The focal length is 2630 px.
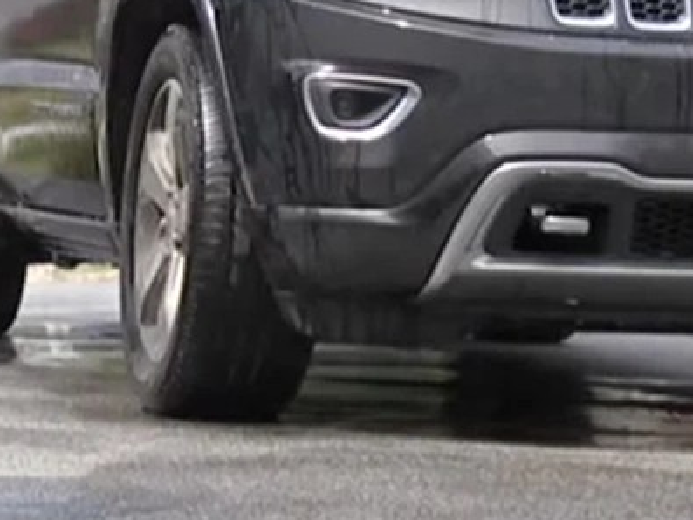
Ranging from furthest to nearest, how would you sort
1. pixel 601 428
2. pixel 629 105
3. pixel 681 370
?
pixel 681 370 → pixel 601 428 → pixel 629 105

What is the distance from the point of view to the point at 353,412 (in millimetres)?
5710

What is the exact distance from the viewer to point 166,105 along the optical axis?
5.41m

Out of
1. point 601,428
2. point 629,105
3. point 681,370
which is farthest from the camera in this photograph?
point 681,370

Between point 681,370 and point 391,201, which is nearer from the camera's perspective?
point 391,201

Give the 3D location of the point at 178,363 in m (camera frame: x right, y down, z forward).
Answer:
(-0.33, 0.20, 5.15)

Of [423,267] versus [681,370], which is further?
[681,370]

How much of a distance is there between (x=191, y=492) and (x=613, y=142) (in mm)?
1079

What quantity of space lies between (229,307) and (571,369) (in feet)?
8.05

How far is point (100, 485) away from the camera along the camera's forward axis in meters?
4.39

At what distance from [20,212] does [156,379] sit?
5.25 feet

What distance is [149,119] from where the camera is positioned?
5.49 m

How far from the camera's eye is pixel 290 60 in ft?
15.9

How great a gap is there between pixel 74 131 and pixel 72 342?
1.72 m

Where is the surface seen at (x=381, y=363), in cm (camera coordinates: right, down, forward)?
(9, 28, 723)

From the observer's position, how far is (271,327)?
5131mm

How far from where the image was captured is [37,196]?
6625 millimetres

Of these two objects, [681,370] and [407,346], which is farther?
[681,370]

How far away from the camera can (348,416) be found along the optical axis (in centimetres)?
561

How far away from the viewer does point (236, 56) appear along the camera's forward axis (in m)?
4.98

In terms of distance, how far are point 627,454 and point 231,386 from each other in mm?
778

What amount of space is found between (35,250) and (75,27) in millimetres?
1499

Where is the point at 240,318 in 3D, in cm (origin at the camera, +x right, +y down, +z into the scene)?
(-21, 11, 508)
